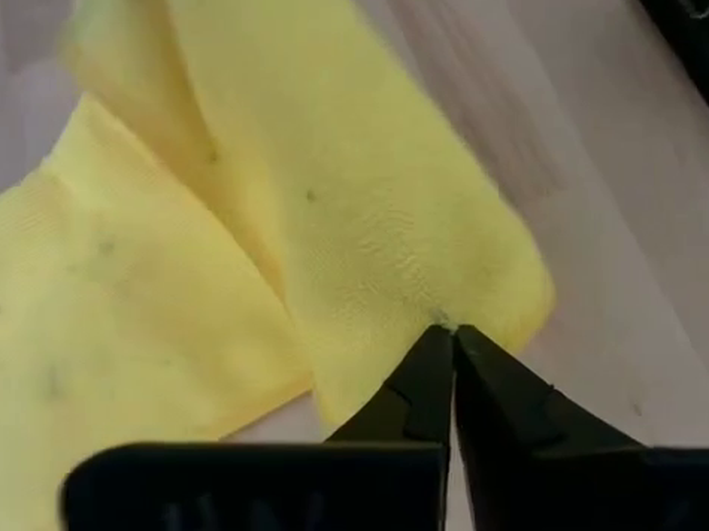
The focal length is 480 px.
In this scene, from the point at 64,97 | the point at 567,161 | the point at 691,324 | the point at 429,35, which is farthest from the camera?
the point at 64,97

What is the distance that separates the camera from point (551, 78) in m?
0.189

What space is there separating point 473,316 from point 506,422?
0.194ft

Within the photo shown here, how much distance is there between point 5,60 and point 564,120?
28.4 centimetres

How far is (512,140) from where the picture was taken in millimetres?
188

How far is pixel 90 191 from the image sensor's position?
22.6 cm

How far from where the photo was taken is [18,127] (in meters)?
0.260

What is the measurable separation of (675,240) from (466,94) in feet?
0.327

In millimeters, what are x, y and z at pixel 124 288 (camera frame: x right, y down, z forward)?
(-95, 10, 213)

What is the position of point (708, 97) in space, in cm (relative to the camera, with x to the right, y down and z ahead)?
(13.7, -6.5, 17.2)

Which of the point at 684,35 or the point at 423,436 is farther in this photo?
the point at 684,35

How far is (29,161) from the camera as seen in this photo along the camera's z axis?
0.253m

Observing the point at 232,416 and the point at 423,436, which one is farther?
the point at 232,416

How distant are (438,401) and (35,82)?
0.285 m

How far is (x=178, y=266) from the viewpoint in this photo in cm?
20.8

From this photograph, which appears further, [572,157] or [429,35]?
[429,35]

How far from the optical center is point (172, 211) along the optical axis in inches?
8.40

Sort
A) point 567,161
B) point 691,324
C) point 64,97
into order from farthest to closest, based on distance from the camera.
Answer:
point 64,97 → point 567,161 → point 691,324

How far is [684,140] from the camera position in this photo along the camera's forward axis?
0.558ft

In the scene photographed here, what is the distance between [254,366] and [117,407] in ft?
0.197

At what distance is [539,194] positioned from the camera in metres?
0.180

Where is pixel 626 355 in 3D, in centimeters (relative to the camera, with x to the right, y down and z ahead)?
(9.5, 3.2, 16.0)

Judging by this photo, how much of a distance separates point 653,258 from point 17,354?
10.28 inches
